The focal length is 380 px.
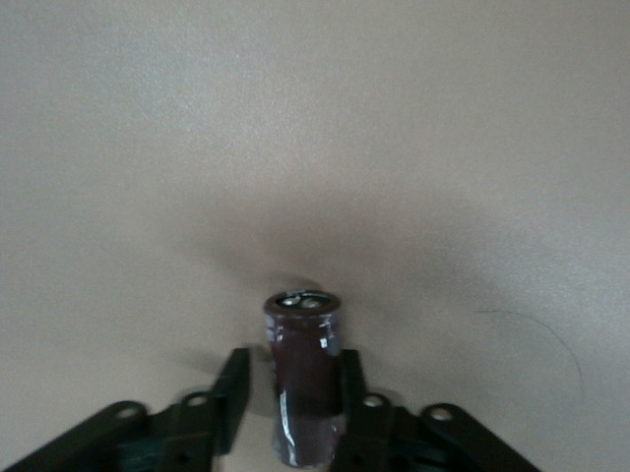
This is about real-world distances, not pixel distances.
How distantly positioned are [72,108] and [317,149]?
0.097 meters

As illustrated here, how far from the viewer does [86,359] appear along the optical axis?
163 mm

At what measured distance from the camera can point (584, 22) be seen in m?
0.144

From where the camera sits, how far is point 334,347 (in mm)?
143

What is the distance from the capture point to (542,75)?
0.147 m

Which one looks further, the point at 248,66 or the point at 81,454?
the point at 248,66

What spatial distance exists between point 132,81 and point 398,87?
10.2cm

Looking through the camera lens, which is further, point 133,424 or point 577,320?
point 577,320

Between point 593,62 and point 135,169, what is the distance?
183mm

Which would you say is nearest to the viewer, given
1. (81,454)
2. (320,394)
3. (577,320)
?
(81,454)

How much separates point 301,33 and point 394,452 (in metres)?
0.145

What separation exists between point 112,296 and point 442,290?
13.8 cm

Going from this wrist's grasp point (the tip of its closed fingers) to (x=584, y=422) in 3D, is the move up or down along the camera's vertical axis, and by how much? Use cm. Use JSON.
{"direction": "down", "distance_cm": 1.9}

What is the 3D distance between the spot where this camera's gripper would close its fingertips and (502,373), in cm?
9.1

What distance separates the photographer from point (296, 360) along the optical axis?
0.138m

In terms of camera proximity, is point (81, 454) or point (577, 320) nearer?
point (81, 454)

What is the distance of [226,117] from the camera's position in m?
0.148

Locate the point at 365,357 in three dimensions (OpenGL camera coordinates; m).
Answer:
(0.020, -0.050, -0.164)

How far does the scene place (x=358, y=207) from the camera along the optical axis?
0.505ft

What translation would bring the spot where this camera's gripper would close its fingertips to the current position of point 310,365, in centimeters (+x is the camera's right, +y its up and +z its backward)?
(0.8, 1.7, 2.6)

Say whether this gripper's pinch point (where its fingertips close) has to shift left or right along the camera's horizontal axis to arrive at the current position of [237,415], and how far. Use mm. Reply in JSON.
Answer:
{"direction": "left", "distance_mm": 19}

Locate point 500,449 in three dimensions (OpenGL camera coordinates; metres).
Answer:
(0.045, -0.052, -0.094)

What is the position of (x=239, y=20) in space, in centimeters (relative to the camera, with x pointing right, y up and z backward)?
(-3.0, 8.3, -14.3)

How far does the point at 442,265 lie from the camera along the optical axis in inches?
6.21

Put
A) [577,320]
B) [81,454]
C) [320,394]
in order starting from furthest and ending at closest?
[577,320] → [320,394] → [81,454]

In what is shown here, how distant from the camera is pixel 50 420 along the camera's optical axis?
167 millimetres

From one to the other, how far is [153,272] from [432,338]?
121mm
